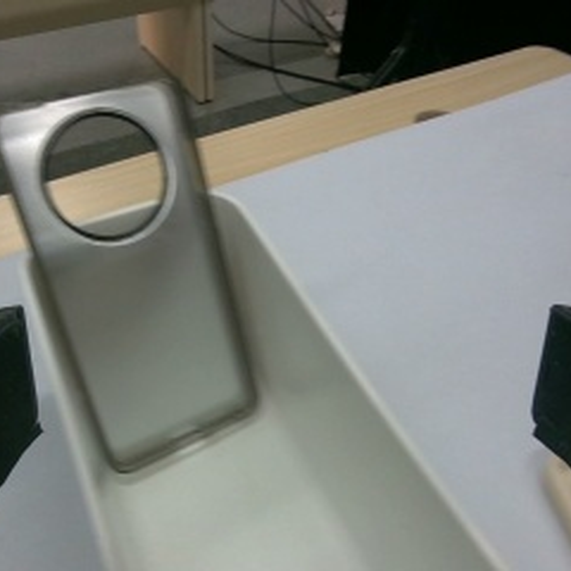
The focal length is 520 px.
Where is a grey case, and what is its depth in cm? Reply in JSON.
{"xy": [129, 310], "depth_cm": 22.7}
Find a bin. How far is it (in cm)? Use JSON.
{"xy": [310, 358], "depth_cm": 20.4}
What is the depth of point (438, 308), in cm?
31.9
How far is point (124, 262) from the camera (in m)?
0.224
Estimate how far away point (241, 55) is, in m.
2.039
